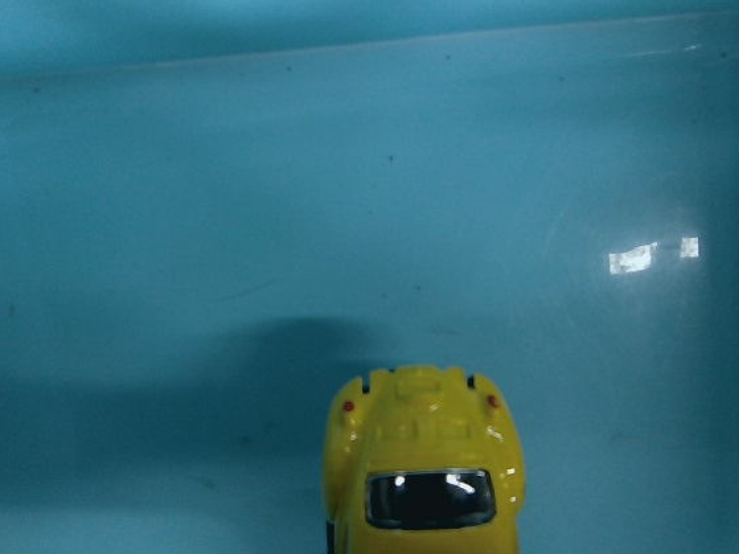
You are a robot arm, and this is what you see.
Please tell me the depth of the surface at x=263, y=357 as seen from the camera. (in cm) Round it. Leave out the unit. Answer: 19
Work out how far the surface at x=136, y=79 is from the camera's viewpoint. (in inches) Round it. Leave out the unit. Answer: 7
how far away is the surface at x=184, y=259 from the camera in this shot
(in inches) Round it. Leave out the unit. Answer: 7
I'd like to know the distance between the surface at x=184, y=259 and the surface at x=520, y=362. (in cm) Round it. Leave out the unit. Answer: 11
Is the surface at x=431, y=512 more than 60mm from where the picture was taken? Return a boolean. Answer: true
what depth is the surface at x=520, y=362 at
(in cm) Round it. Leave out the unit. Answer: 19
